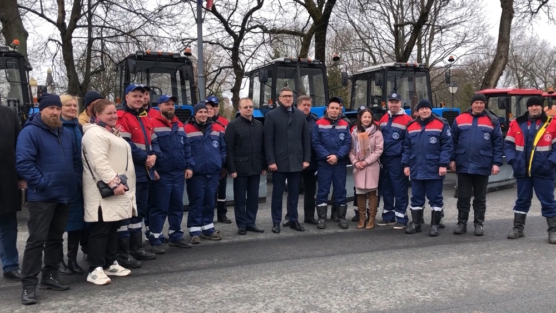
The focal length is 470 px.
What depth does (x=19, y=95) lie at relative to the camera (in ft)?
32.1

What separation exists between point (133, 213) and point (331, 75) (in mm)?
18988

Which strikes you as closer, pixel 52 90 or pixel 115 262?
pixel 115 262

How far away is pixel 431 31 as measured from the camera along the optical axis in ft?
91.2

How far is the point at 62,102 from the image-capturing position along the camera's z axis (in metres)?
4.83

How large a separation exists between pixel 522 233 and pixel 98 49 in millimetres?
16017

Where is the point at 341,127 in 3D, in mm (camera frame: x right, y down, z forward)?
(968, -439, 7082)

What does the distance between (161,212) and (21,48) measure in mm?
12257

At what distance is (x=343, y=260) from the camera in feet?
17.9

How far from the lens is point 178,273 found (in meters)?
5.04

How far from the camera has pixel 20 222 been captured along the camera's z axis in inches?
314

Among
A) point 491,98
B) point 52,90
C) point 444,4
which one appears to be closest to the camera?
point 491,98

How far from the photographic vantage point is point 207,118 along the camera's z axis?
6.46 meters

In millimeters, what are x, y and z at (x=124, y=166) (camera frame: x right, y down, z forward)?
(-1613, 105, 4891)

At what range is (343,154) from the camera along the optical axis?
7.00 metres

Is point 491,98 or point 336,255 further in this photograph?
point 491,98

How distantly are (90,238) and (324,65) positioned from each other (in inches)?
325

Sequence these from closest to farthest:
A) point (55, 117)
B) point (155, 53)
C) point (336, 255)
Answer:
point (55, 117) → point (336, 255) → point (155, 53)

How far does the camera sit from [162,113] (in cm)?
594

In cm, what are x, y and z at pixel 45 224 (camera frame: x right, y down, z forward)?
(-220, 64, 443)

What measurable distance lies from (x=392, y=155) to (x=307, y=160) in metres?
1.28

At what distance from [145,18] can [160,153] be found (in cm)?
1276

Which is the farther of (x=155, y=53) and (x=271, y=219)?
(x=155, y=53)
